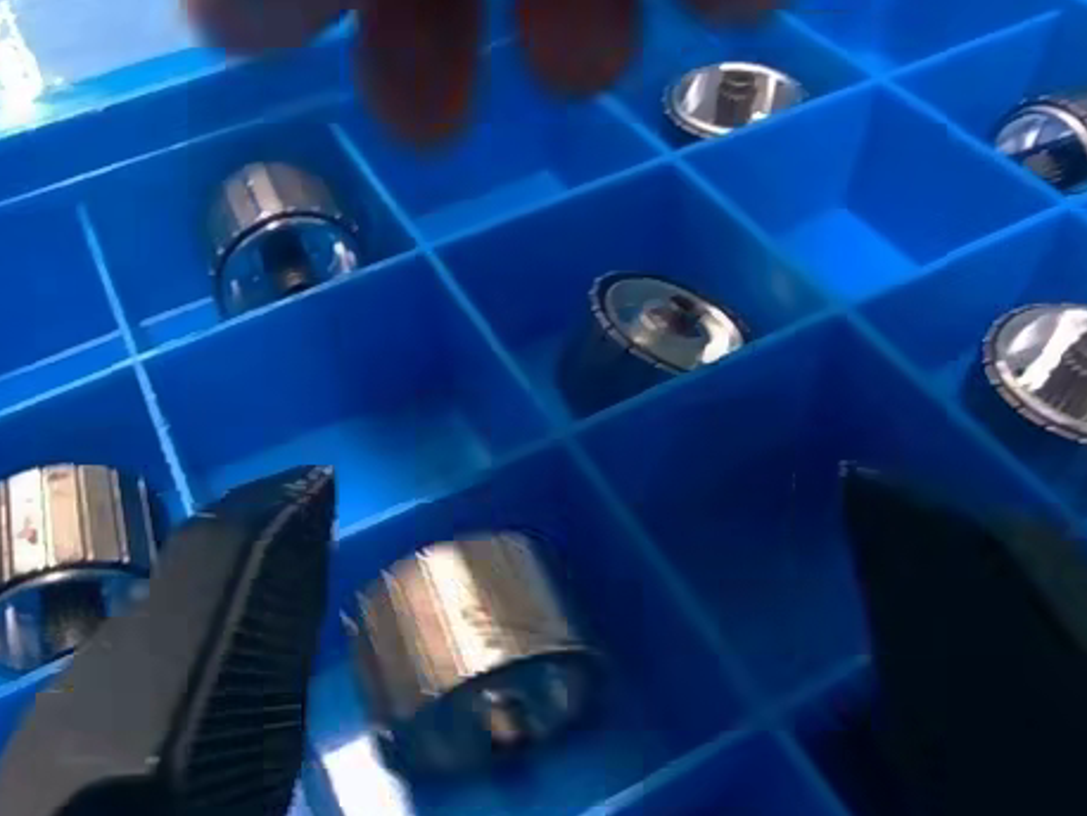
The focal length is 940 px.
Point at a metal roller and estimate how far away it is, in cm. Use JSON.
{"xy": [473, 663], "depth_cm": 12.1}
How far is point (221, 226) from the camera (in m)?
0.18
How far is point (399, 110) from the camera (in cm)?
12.0
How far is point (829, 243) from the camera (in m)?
0.21
